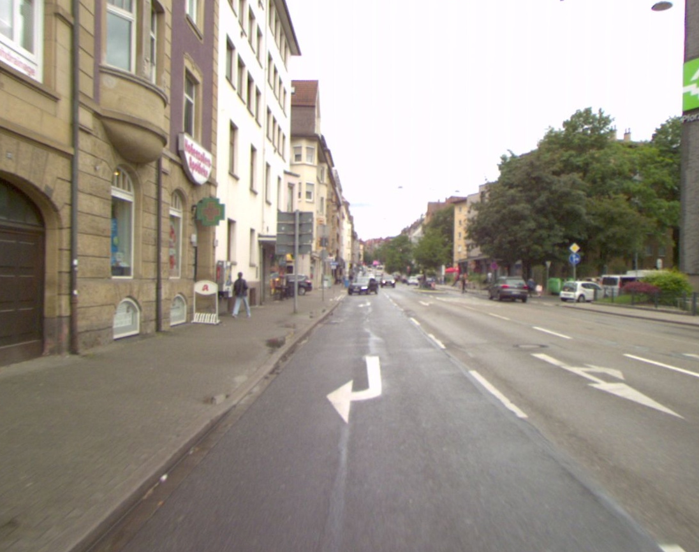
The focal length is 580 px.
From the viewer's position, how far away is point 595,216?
183 feet

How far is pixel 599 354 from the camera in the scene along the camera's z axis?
11.5 m

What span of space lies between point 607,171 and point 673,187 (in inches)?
541

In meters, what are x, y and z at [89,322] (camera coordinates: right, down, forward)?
(-4.72, 0.86, 10.66)

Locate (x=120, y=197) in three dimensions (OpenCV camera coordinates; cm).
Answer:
(-487, -166, 1249)

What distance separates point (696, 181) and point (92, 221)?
3366 cm

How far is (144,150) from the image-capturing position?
1194cm

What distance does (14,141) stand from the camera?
8377 millimetres

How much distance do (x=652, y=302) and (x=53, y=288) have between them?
31425 mm

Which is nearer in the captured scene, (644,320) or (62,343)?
(62,343)

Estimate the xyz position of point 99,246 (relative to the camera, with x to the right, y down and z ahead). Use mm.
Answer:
(-4732, -556, 11114)

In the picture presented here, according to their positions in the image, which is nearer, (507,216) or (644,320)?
(644,320)

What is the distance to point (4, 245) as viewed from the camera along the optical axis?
8.75 metres

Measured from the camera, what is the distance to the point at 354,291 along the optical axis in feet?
155

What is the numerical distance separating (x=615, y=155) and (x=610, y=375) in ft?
190

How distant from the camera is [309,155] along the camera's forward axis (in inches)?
2014

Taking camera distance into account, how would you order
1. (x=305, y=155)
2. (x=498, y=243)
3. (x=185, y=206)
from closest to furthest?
1. (x=185, y=206)
2. (x=305, y=155)
3. (x=498, y=243)

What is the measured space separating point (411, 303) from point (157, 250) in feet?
68.8

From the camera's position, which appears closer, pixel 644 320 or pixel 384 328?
pixel 384 328

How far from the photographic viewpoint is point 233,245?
22.6 meters

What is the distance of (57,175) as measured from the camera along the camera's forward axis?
9.59 m

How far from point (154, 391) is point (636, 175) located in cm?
7486

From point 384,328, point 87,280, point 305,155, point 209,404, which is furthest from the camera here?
point 305,155
